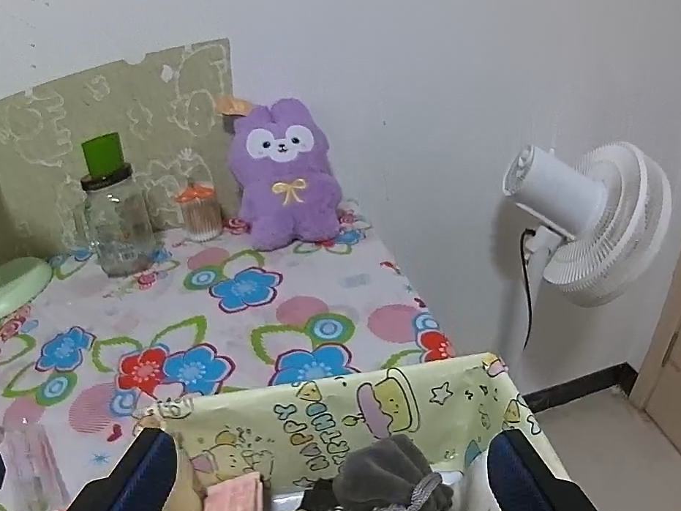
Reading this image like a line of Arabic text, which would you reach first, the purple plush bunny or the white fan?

The white fan.

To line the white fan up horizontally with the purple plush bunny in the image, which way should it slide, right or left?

Left.

